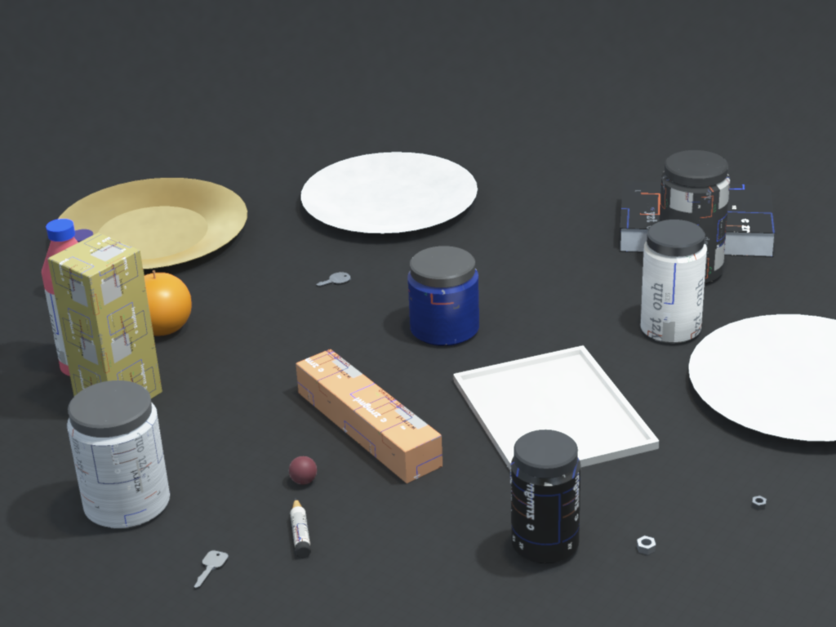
I want to know how far the marker located at (300, 531) is from the camera.
I'd estimate 4.9ft.
Where along the depth axis is the ball located at (303, 470), counting from the camera?
5.1ft, roughly.
the depth at the tray located at (556, 404)?
It's 5.5ft away.
Need depth of the point at (283, 262) from the camera.
The depth is 6.5ft.
Identify the one closer to the camera: the point at (603, 43) or the point at (139, 413).
The closer one is the point at (139, 413).
What's the camera depth reading for the point at (122, 187)?
The depth is 7.0ft.
Estimate how far the marker located at (300, 531) lies from the ball located at (303, 470) in the physical scene.
Just about 0.3ft.
